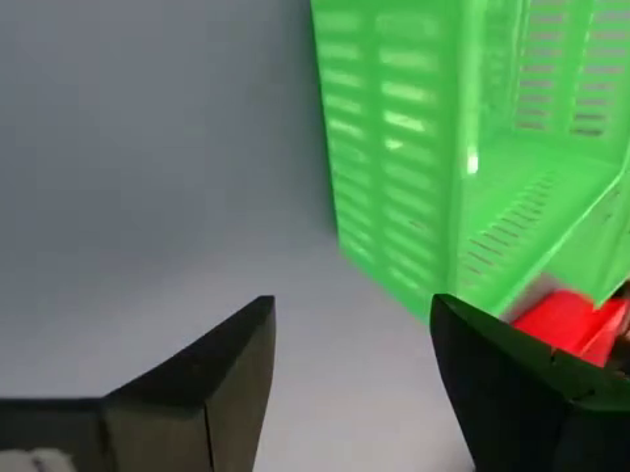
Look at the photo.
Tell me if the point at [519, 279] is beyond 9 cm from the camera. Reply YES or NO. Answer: YES
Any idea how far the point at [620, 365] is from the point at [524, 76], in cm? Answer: 41.1 cm
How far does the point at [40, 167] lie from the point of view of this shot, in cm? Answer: 9.1 cm
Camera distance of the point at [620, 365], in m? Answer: 0.479 m
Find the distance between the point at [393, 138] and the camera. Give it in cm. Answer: 12.9 cm
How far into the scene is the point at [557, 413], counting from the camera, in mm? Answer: 60 mm
